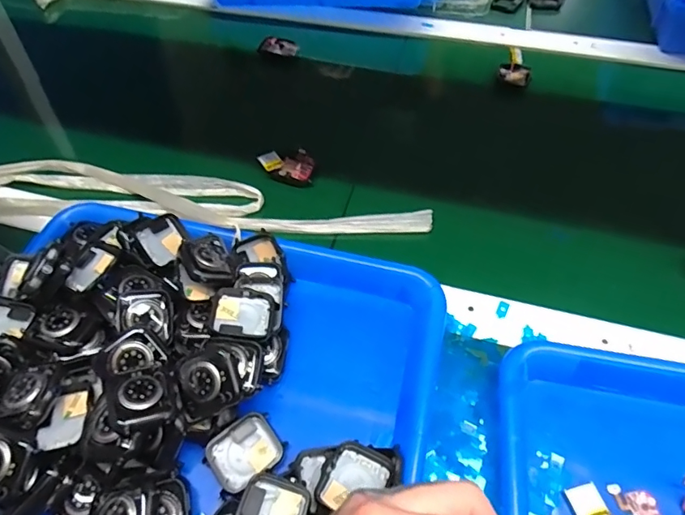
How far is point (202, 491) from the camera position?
0.307 meters

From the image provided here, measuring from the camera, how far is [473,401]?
339 millimetres

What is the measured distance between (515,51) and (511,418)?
45.4 cm

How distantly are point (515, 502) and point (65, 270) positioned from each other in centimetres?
32.9

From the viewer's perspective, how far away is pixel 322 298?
0.385 metres

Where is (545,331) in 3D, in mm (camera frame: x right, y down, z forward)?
(154, 56, 375)

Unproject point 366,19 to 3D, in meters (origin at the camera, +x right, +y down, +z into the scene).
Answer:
(0.033, -0.337, 0.677)

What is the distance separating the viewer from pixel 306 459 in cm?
30.1

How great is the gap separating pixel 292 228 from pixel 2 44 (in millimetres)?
736

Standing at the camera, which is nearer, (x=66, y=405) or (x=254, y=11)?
(x=66, y=405)

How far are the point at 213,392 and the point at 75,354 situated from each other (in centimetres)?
10.9

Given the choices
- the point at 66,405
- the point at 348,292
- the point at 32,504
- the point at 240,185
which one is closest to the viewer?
the point at 32,504

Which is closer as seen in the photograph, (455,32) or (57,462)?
(57,462)

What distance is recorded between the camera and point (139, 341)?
1.046ft

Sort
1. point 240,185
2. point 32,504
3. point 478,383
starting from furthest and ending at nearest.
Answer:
point 240,185
point 478,383
point 32,504

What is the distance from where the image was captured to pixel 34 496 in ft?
0.908

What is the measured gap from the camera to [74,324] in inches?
13.09

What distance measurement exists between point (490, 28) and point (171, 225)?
0.501 meters

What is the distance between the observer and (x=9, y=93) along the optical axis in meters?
0.863

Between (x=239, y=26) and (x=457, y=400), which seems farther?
(x=239, y=26)

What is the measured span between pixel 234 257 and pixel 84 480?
6.94 inches

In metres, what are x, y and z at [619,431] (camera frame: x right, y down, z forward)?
(0.183, 0.115, 0.330)

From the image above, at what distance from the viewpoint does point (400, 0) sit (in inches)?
25.05
